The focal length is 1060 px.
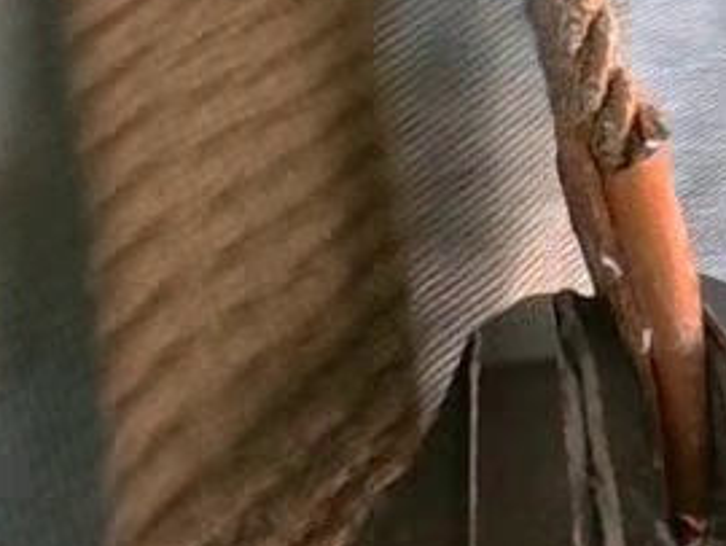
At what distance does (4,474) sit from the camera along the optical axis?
89 mm

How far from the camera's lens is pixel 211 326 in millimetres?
92

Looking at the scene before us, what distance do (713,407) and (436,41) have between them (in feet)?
0.178

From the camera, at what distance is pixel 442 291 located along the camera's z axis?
0.107m

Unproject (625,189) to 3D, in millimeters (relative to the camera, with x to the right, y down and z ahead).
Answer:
(18, -6, 72)

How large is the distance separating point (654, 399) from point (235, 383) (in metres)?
0.036

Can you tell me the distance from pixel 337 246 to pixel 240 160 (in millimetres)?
12

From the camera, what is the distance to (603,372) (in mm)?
75

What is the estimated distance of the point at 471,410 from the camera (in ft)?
0.234

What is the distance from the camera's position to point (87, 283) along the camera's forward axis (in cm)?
9.1

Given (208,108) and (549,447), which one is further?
(208,108)

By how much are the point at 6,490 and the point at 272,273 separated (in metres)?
0.027

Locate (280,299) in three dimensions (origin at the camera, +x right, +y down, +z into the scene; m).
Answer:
(-0.007, 0.002, 0.096)

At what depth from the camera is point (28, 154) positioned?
0.094 metres

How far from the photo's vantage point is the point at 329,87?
4.09 inches

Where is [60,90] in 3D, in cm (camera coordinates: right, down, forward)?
(-2.5, -1.5, 9.4)

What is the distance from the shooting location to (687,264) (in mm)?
73

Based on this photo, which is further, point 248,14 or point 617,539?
point 248,14

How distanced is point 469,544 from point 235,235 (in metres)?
0.041
